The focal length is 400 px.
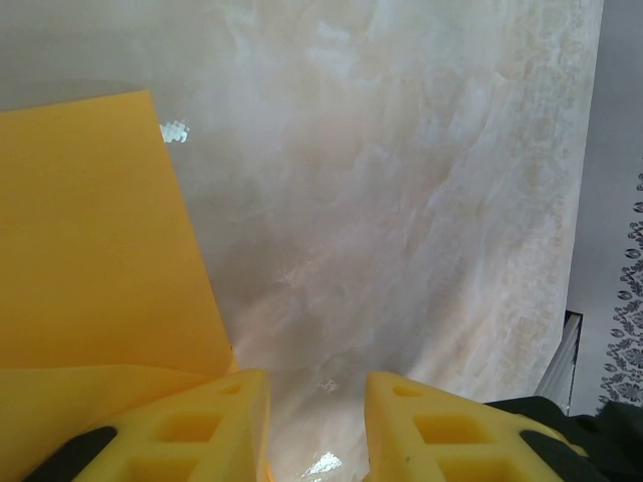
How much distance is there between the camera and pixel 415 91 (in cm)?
14.7

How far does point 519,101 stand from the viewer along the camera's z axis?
0.229m

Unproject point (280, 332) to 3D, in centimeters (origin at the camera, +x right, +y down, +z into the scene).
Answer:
(-1.0, 2.6, 11.8)

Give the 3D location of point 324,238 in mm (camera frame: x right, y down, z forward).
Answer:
(3, -2, 125)

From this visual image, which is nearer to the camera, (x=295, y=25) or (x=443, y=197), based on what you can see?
(x=295, y=25)

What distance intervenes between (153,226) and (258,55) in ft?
0.159

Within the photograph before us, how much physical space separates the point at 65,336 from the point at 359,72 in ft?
0.345

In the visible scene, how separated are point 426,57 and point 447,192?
60mm

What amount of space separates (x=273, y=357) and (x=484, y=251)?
0.526 feet

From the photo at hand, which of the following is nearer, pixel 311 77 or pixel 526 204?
pixel 311 77

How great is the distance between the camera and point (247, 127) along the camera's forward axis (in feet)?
0.317

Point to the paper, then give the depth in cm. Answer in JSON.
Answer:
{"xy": [90, 231], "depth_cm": 7.2}

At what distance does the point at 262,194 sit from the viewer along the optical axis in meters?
0.104

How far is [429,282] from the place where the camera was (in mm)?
184

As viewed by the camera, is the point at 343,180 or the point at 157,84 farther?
the point at 343,180

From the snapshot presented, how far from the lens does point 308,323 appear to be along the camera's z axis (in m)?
0.126

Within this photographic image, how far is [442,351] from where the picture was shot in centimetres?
21.0

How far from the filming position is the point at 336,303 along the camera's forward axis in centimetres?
13.5
